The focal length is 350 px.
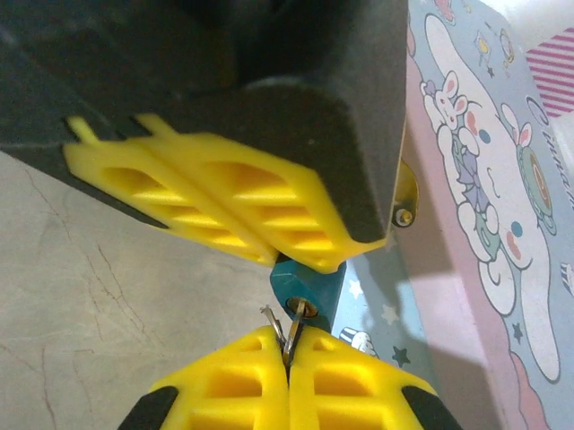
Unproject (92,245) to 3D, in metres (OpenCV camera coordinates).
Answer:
(-0.061, 0.009, 0.112)

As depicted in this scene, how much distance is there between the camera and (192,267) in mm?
129

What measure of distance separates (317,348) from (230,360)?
0.067ft

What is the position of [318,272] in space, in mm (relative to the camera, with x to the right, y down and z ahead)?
(9, 14, 85)

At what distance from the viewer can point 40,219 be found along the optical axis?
0.11 meters

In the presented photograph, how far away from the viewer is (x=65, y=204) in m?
0.11

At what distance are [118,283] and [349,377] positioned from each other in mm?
79

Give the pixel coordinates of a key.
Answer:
(272, 315)

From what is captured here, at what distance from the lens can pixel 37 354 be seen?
0.10 m

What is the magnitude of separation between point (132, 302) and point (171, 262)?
0.02m

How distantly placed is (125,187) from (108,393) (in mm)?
78

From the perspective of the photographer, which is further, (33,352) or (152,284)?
(152,284)

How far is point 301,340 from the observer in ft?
0.27

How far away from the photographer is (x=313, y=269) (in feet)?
0.27

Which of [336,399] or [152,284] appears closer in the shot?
[336,399]

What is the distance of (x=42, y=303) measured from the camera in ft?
0.33

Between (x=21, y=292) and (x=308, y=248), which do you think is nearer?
(x=308, y=248)

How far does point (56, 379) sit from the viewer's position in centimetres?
9.8
